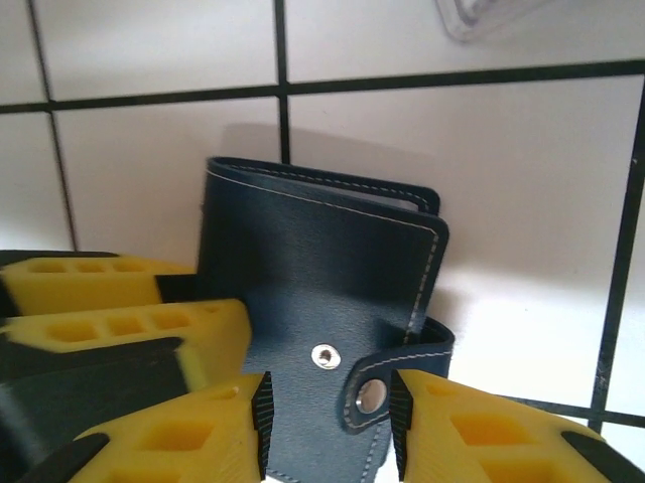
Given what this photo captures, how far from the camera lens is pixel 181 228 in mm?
151

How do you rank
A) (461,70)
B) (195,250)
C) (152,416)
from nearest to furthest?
(152,416), (461,70), (195,250)

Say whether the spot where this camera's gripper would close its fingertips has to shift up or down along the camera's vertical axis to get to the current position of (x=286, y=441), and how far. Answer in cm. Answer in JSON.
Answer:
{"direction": "down", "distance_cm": 3.4}

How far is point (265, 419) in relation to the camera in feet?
0.307

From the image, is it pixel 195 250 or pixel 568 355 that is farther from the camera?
pixel 195 250

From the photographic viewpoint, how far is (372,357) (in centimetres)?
10.8

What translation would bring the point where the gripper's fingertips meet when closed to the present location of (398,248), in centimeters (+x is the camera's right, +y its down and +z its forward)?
(1.9, -3.4, 1.6)

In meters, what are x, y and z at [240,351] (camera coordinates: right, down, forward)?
(-0.025, 0.033, 0.122)

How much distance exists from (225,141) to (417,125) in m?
0.065

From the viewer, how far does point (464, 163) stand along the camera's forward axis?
116 mm

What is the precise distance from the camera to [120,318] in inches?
4.07

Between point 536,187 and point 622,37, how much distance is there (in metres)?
0.040

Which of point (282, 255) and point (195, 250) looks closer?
point (282, 255)

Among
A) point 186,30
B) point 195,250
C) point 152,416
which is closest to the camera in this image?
point 152,416

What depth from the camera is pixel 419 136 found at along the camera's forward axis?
0.118m

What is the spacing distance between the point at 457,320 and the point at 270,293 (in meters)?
0.060

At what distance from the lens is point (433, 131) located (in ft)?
0.382

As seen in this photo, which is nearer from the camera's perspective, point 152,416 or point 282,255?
point 152,416

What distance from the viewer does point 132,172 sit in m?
0.152

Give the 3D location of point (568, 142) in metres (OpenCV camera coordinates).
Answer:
(0.067, -0.028, 0.107)

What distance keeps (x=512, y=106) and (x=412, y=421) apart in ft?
0.285

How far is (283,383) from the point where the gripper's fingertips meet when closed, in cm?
4.4

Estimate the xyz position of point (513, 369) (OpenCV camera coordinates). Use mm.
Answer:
(61, 40, 126)

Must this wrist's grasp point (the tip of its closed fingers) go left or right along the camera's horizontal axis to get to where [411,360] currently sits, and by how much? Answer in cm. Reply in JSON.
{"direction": "right", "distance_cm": 2.3}

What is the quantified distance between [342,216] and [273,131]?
1.65 inches

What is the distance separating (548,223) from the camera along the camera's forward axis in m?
0.113

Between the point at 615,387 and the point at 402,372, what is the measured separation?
0.260ft
